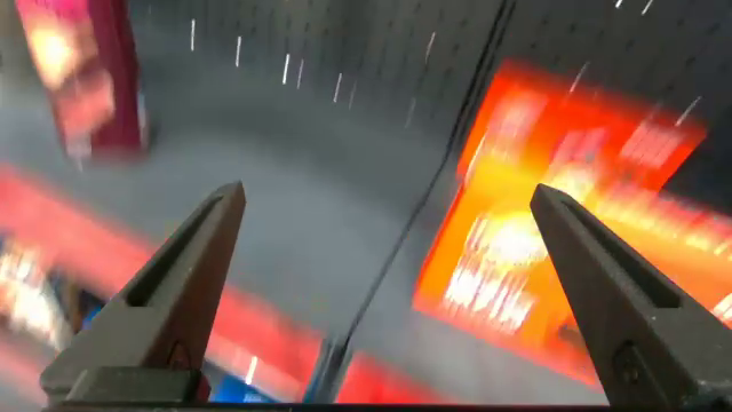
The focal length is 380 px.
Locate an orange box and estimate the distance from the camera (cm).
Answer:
(503, 246), 20.3 cm

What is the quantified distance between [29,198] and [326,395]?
0.812ft

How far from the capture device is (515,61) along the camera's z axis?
1.319ft

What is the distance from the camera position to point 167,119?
0.334 meters

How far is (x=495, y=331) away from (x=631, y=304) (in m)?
0.167

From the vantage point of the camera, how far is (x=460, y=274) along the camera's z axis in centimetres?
22.4

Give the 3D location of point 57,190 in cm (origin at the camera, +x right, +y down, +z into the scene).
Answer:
(-21.2, -1.0, 25.5)

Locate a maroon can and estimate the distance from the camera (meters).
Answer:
[86,68], 0.254 meters

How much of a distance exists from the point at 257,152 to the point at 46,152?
0.154 m

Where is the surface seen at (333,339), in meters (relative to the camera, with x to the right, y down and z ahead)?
(-0.018, 0.076, 0.211)

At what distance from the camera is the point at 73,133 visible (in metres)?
0.279

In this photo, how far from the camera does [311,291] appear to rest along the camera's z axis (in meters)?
0.230

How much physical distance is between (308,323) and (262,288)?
0.118 feet

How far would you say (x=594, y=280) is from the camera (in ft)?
0.294

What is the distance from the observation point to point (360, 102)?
422mm

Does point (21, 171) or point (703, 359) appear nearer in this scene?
point (703, 359)

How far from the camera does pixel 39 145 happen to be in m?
0.284

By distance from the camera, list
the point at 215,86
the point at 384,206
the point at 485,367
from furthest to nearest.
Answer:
the point at 215,86, the point at 384,206, the point at 485,367

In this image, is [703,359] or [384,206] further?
[384,206]
